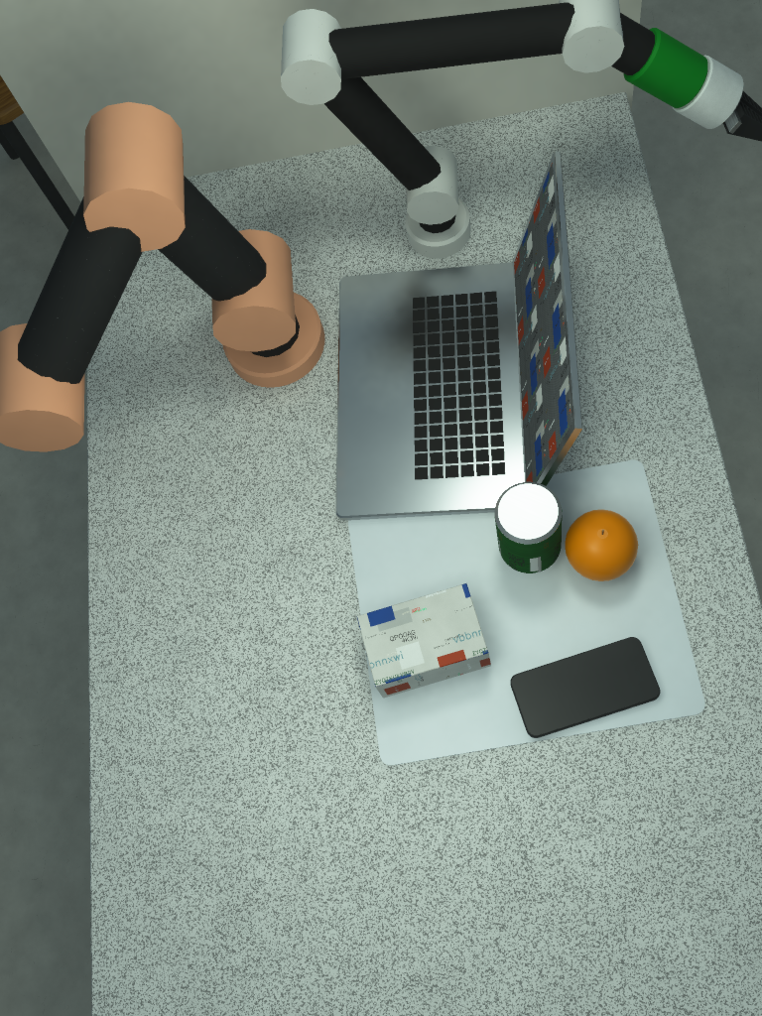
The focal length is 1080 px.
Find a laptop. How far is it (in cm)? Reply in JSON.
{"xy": [458, 377], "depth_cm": 137.4}
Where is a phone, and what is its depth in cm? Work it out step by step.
Location: (584, 687)
Edges: (519, 708), (650, 666)
Span in pixels = sqrt((650 - 519)^2 + (708 - 666)^2) = 138 px
Real span ≈ 15.4 cm
Distance from the camera = focal length * real span / span in pixels = 1080 * 15.4 / 138 = 120.5 cm
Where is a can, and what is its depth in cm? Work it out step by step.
Location: (529, 527)
Edges: (496, 527), (561, 527)
Span in pixels = 561 - 496 = 65 px
Real span ≈ 7.0 cm
Distance from the camera = focal length * real span / span in pixels = 1080 * 7.0 / 65 = 116.3 cm
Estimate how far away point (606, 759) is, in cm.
118.6
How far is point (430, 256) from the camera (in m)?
1.459
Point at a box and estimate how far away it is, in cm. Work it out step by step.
Location: (424, 641)
Edges: (367, 657), (480, 624)
Span in pixels = sqrt((480 - 367)^2 + (657 - 624)^2) = 118 px
Real span ≈ 13.1 cm
Distance from the camera = focal length * real span / span in pixels = 1080 * 13.1 / 118 = 119.9 cm
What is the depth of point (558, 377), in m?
1.170
